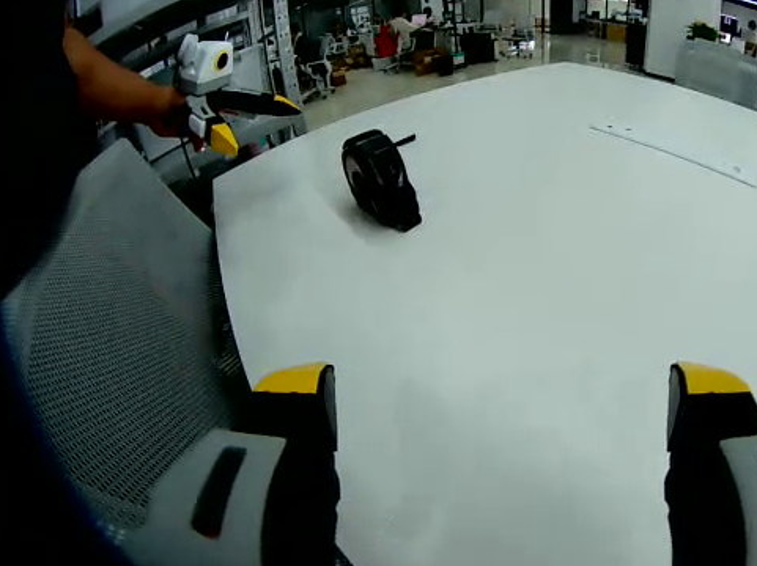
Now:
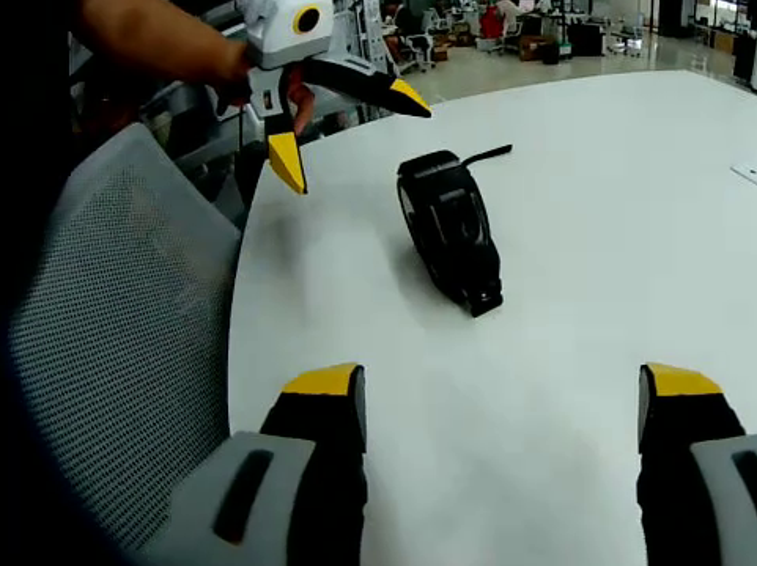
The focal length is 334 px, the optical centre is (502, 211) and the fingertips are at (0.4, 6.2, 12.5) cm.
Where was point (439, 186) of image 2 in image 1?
[374, 146]
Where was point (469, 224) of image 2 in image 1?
[395, 166]
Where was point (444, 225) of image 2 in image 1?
[379, 170]
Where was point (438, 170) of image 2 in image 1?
[373, 138]
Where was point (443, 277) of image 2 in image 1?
[381, 210]
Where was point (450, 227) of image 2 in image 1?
[384, 170]
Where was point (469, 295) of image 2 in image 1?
[400, 215]
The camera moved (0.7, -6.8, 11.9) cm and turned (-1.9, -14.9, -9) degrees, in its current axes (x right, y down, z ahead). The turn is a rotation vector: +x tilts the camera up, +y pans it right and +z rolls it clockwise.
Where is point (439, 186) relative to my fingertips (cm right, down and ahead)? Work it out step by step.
Match in image 1: (374, 146)
Lens distortion: too large to triangulate
Depth by eye ≈ 19.3 cm
Right of the camera = (x - centre x) × depth / focal length = (439 - 502) × 19.3 / 334 = -3.6 cm
Down from the camera = (y - centre y) × depth / focal length = (186 - 211) × 19.3 / 334 = -1.4 cm
Offset = (right, down, depth) - fingertips = (-3.6, -1.4, 19.3) - (0.4, 6.2, 12.5) = (-4.0, -7.6, 6.8) cm
If I closed now, would that point be between the fingertips? no
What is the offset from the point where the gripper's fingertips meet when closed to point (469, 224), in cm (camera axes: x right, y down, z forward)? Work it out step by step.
Match in image 1: (395, 166)
Lens distortion: small
With the camera's turn undone = (395, 166) rotated by (1.9, 14.9, 9) degrees = (493, 148)
Disparity in y = 148 - 224 = -76 px
Pixels from centre = 148 - 211 = -63 px
Depth = (focal length × move down - pixels from centre × move ahead) / disparity = (334 × (-6.8) - (-63) × 11.9) / (-76) = (-2271.2 - (-749.7)) / (-76) = -1521.5 / (-76) = 20.0 cm
Right of the camera = (x - centre x) × depth / focal length = (469 - 502) × 20.0 / 334 = -2.0 cm
Down from the camera = (y - centre y) × depth / focal length = (224 - 211) × 20.0 / 334 = 0.8 cm
Offset = (right, down, depth) - fingertips = (-2.0, 0.8, 20.0) - (0.4, 6.2, 12.5) = (-2.4, -5.4, 7.5) cm
If I closed now, would that point be between the fingertips? no
